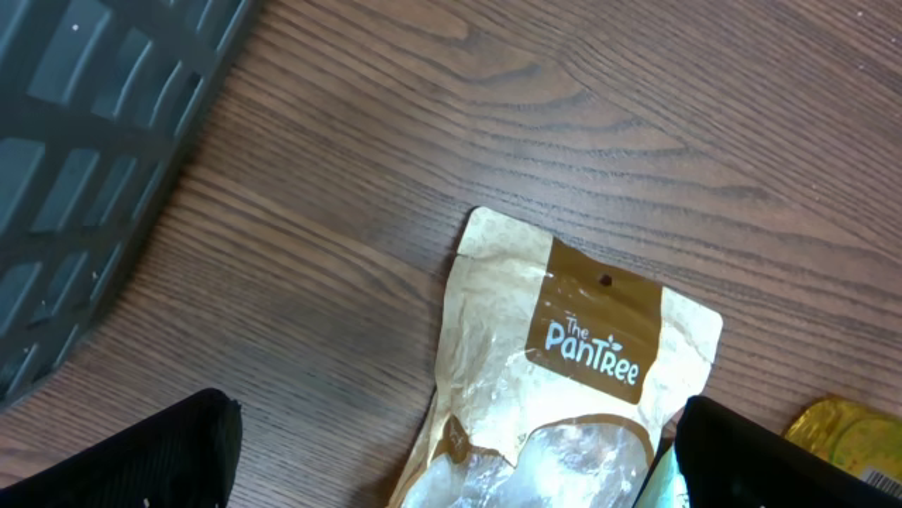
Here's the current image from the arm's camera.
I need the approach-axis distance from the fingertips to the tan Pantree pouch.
4.1 in
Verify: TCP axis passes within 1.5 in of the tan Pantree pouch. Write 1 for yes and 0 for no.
0
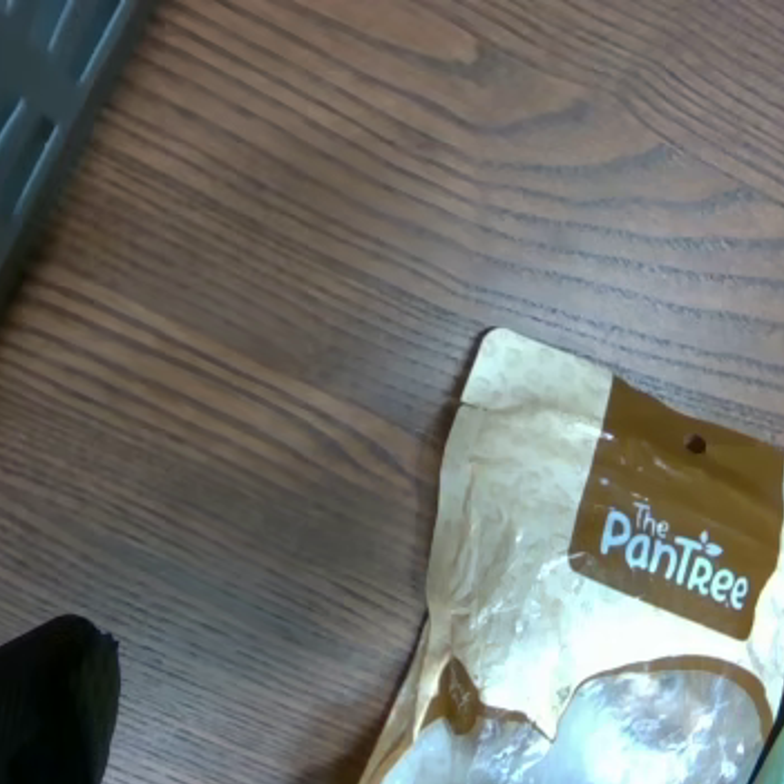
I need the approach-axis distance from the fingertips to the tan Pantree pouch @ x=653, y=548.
4.1 in
